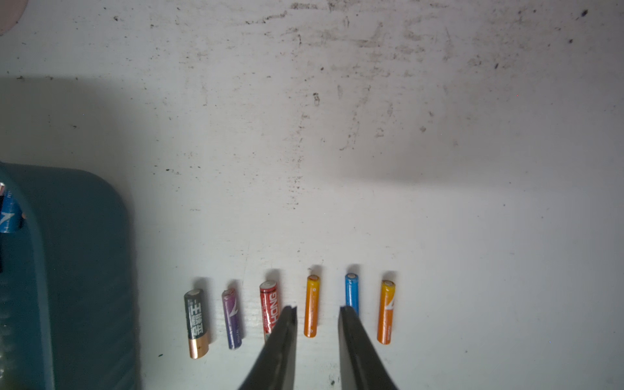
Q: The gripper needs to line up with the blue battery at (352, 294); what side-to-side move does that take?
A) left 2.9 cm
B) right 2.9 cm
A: B)
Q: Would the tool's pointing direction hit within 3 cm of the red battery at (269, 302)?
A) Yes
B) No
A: B)
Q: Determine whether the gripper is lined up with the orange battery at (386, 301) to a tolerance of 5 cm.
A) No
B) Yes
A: A)
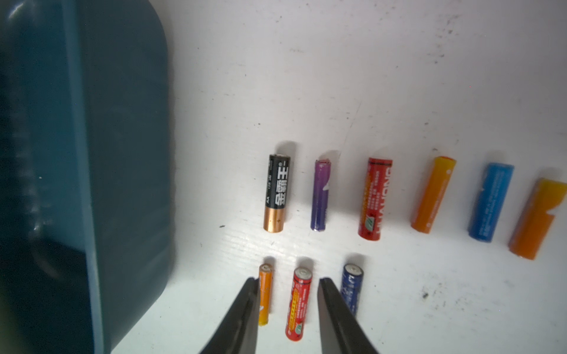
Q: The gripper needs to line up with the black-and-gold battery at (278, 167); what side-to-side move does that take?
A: left 0.4 cm
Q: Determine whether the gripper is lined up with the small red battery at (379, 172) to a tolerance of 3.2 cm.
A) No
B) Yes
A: A)
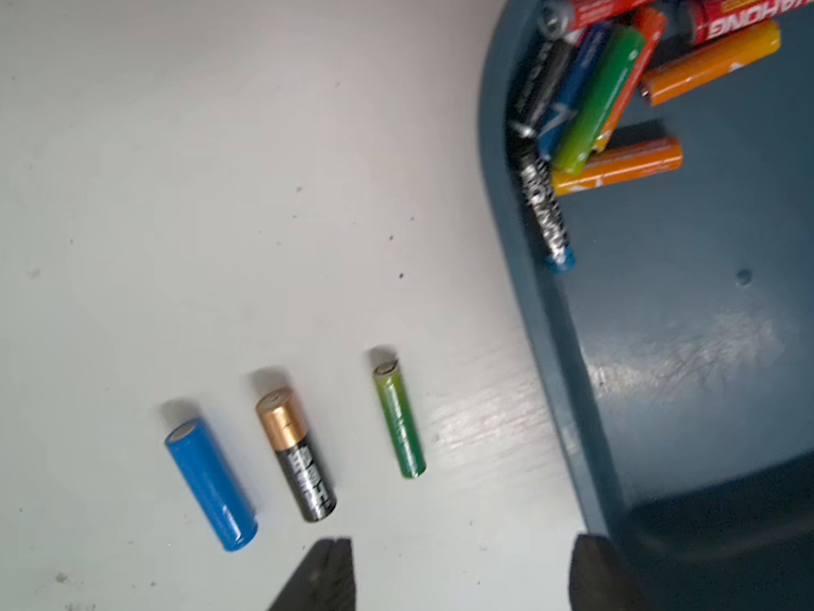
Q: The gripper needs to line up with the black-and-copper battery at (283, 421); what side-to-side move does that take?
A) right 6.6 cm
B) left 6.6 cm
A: B)
